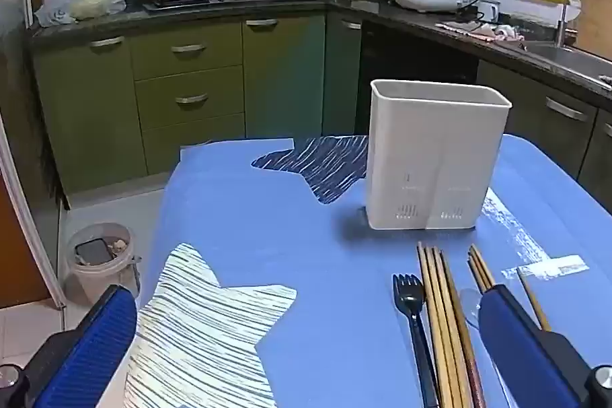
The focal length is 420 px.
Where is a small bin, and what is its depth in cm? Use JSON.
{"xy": [434, 137], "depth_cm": 40.0}
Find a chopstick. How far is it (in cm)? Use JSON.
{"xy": [461, 316], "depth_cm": 34.6}
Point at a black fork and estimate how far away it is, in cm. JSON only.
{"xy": [408, 288], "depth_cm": 37.6}
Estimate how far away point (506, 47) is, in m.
1.052
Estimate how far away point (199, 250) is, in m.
0.432
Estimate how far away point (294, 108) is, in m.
1.959
